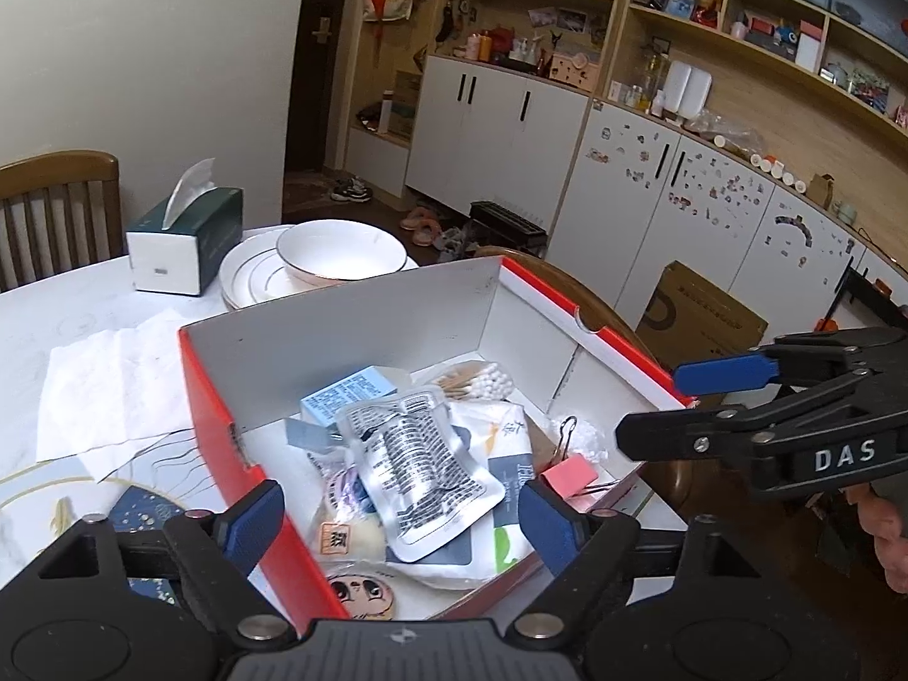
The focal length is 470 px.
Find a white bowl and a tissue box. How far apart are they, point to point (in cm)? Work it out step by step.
White bowl: at (324, 252), depth ≈ 43.2 cm
Tissue box: at (181, 257), depth ≈ 43.3 cm
Difference in the image plane ≈ 15.2 cm
Depth difference = 43.3 − 43.2 = 0.1 cm
Straight-line distance = √(difference in the image plane² + depth difference²) = √(15.2² + 0.1²) = 15.2 cm
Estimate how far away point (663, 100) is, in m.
1.528
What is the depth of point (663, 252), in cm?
158.3
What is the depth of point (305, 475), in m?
0.321
